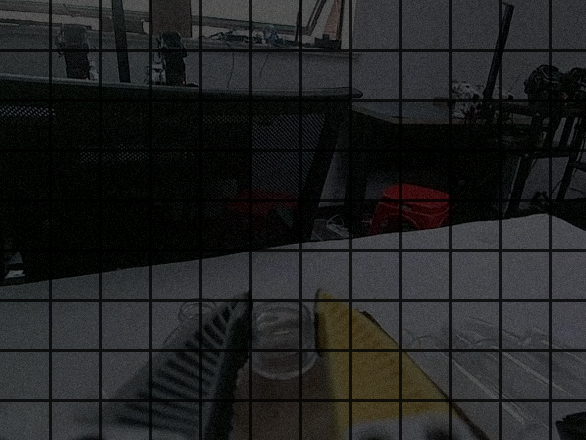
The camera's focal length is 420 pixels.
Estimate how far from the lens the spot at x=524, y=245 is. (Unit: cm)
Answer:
48.8 centimeters
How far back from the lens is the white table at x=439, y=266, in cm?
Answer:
42.3 centimeters
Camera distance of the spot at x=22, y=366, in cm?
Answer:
27.6 centimeters
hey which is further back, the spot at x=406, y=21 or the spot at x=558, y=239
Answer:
the spot at x=406, y=21
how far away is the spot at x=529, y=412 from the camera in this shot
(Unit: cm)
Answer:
28.1 centimeters
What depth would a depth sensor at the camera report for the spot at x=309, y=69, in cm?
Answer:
208.0 centimeters
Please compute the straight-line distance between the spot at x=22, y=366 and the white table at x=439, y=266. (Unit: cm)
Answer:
36.6 centimeters
